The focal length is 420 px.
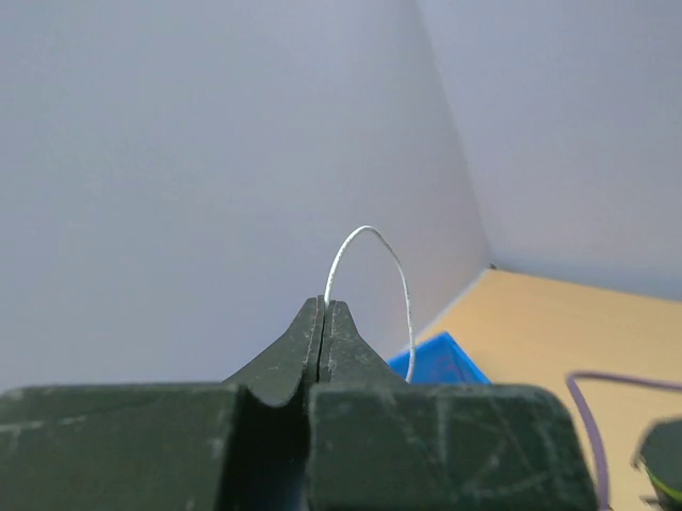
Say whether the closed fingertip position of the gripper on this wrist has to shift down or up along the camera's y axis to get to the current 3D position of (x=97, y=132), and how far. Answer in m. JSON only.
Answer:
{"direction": "up", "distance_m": 0.179}

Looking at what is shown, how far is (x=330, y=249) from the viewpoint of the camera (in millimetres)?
775

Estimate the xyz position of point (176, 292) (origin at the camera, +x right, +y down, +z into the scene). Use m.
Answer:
(-0.250, 0.046, 0.620)

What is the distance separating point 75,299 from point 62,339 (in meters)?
0.054

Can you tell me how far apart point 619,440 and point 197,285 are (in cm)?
65.6

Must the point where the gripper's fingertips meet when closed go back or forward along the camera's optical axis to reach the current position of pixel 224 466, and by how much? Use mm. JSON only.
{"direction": "back", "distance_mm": 115}

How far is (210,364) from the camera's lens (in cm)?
67.4

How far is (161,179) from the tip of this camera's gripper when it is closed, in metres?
0.510

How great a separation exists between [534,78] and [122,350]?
0.808 meters

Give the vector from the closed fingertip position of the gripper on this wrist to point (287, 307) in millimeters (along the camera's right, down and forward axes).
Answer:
(-95, 65, 591)

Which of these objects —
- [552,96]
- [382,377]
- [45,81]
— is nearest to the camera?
[382,377]

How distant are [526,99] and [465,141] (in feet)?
0.569

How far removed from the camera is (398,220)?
859 mm

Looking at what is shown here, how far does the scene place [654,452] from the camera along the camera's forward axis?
0.282 metres

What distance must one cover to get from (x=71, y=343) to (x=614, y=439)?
76.5cm

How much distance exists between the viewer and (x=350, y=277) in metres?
0.807

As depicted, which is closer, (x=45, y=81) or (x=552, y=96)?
(x=45, y=81)

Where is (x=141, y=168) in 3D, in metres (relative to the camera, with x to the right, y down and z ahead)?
(-0.273, -0.125, 0.558)

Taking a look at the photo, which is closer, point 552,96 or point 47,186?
point 47,186

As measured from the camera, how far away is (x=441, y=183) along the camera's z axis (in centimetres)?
91.3

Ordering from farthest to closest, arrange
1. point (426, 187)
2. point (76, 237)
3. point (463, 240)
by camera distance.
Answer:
point (463, 240)
point (426, 187)
point (76, 237)

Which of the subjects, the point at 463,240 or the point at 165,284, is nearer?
the point at 165,284

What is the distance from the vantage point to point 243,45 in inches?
23.95

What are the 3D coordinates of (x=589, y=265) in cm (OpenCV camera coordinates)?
(51.2, 0.9, 86.2)

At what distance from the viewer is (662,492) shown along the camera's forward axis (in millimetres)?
270

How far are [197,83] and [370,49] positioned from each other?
328 millimetres

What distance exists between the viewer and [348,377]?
80mm
